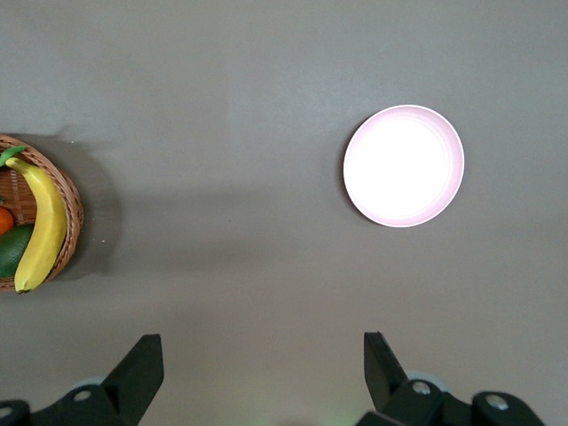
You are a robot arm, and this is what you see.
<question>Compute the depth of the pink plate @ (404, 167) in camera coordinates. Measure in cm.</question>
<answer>Approx. 57.4 centimeters</answer>
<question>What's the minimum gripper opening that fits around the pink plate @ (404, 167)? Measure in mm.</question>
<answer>Approx. 202 millimeters</answer>
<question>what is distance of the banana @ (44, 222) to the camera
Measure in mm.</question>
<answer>Approx. 514 millimeters</answer>
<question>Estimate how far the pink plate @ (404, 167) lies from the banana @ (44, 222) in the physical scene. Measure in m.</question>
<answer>Approx. 0.572 meters</answer>
